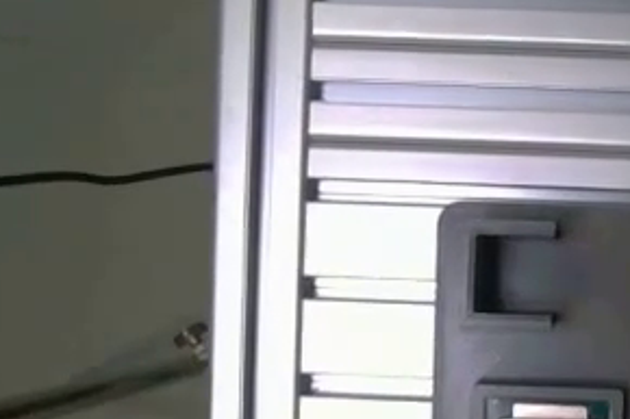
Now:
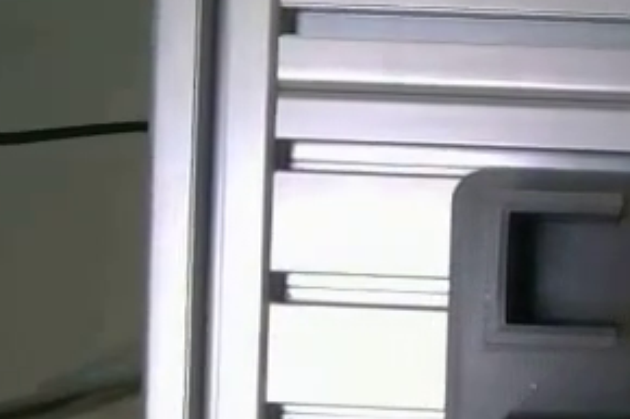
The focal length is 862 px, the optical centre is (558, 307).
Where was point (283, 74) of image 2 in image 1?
[313, 130]
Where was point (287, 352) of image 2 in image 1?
[316, 335]
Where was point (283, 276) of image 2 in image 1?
[312, 279]
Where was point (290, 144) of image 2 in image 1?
[317, 181]
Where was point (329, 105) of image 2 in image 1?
[347, 152]
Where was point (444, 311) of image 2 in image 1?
[432, 304]
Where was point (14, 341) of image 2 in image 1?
[41, 337]
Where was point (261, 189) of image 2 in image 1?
[297, 215]
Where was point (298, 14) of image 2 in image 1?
[324, 85]
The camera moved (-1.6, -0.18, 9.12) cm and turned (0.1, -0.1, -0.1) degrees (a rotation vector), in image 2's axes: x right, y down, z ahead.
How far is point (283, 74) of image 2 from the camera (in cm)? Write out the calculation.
In image 1: (313, 130)
Lens distortion: small
Corrected for the turn = (313, 130) rotated by (-0.1, 0.1, 0.1) degrees = (315, 131)
Shift in y = 131 - 74 = 57 px
Pixels from centre = 131 - 307 = -176 px
Depth = (focal length * move down - pixels from centre * move ahead) / shift = (862 * (-0.18) - (-176) * 9.12) / 57 = (-155.16 - (-1605.12)) / 57 = 1449.96 / 57 = 25.4 cm
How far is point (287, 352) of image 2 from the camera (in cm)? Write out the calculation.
In image 1: (316, 335)
Lens distortion: small
Corrected for the turn = (316, 335) rotated by (-0.1, 0.1, 0.1) degrees = (318, 336)
Shift in x = 318 - 287 = 31 px
Pixels from centre = 318 - 558 = -240 px
Depth = (focal length * move right - pixels from centre * move ahead) / shift = (862 * (-1.6) - (-240) * 9.12) / 31 = (-1379.2 - (-2188.8)) / 31 = 809.6 / 31 = 26.1 cm
